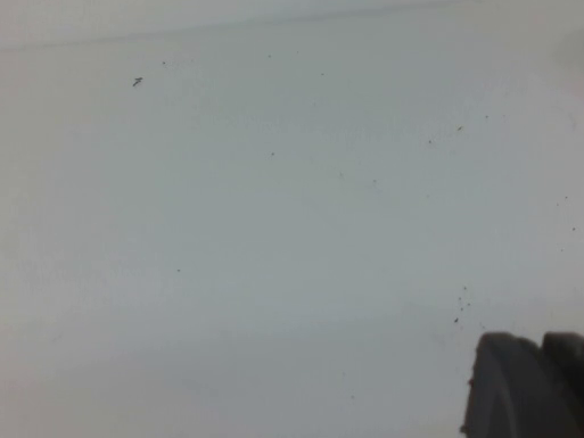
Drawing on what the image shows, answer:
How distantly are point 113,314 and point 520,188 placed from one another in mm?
236

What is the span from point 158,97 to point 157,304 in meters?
0.21

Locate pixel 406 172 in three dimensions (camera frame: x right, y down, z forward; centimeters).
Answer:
(6.9, -2.8, 41.7)

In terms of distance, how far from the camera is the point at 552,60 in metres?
0.52

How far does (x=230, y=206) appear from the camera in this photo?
1.306 feet

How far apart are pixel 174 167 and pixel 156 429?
0.625ft

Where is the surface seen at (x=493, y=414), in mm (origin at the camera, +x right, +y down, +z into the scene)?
(29, 28, 102)

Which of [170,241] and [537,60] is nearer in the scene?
[170,241]

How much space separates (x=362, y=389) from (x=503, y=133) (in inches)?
8.77

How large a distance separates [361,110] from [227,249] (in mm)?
162

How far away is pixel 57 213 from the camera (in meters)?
0.40

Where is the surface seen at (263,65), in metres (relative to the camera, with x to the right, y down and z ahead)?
(-0.022, -0.119, 0.534)

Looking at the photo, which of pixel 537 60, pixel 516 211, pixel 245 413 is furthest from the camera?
pixel 537 60

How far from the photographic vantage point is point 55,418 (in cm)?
29.0

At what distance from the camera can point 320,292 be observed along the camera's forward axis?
0.34 metres

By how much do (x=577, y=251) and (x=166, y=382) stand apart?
0.703ft

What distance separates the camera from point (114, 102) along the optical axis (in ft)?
1.64

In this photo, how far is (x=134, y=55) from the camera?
0.56 metres

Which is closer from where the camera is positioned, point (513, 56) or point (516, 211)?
point (516, 211)

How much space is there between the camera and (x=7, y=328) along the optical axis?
0.33 m

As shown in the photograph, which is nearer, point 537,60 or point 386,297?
point 386,297

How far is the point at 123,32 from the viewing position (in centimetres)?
57.7

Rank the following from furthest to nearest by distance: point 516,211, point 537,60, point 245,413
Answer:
point 537,60 > point 516,211 > point 245,413
